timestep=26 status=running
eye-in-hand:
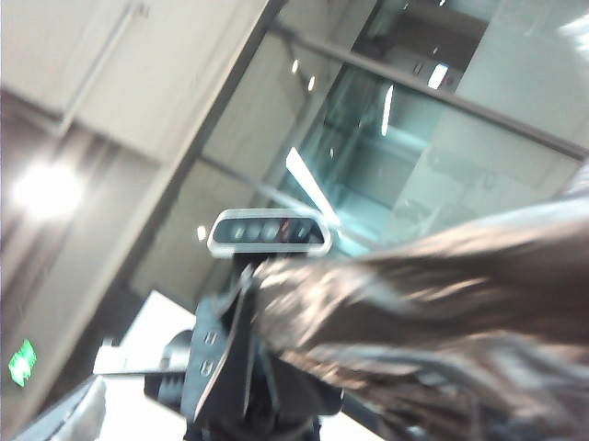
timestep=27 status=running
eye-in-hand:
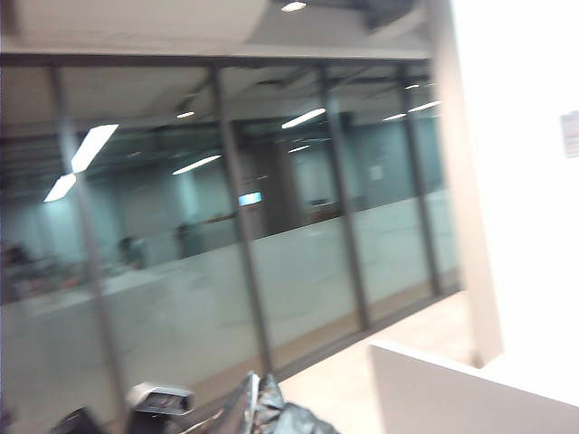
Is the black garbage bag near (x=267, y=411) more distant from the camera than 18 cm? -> No.
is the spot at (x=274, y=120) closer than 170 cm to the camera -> No.
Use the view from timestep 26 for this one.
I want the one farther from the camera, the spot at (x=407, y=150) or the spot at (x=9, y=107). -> The farther one is the spot at (x=407, y=150).
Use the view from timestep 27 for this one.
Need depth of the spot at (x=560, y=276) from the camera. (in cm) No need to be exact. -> Approximately 186 cm.
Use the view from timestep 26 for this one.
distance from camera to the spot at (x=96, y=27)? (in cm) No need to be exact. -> Somewhere near 203 cm.
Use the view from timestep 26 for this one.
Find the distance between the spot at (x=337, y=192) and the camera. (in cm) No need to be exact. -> I'd estimate 325 cm.
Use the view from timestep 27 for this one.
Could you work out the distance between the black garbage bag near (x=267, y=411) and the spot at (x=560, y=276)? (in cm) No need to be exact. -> They're about 216 cm apart.
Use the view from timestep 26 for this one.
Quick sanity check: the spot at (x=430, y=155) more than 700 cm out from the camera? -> No.
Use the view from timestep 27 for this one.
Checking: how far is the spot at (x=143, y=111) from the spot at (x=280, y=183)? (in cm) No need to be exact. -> They're about 124 cm apart.
